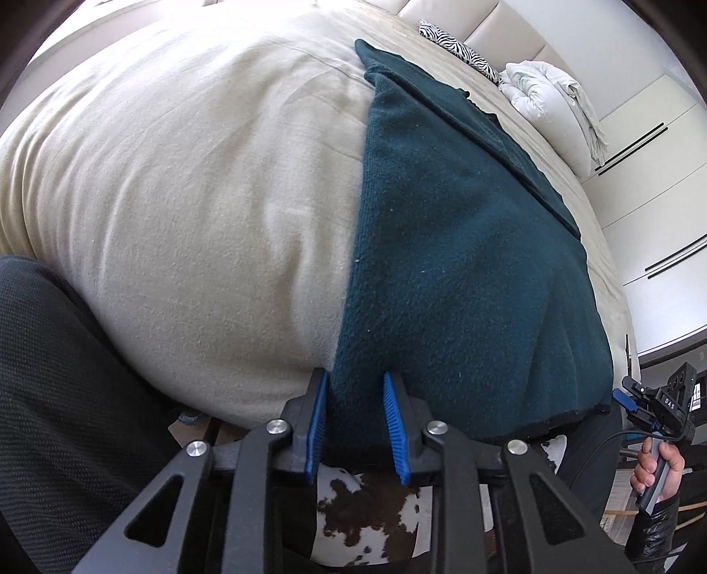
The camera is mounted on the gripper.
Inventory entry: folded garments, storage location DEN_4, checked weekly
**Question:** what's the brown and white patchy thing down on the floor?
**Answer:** It looks like a cowhide rug.

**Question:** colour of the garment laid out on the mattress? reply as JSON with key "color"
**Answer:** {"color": "dark teal"}

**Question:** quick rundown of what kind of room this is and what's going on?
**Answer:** It's a bedroom, seen from a gripper at the edge of a bed with a garment spread out on it. White bedding is bunched near the headboard, and white cabinets line the wall on the right. A hand at the right side is holding another gripper device.

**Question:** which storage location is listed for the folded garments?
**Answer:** The folded garments are listed at storage location DEN_4.

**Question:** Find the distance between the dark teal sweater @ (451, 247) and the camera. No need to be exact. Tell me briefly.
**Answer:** That's 14 centimeters.

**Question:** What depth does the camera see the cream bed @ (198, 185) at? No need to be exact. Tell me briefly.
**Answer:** Approximately 9 centimeters.

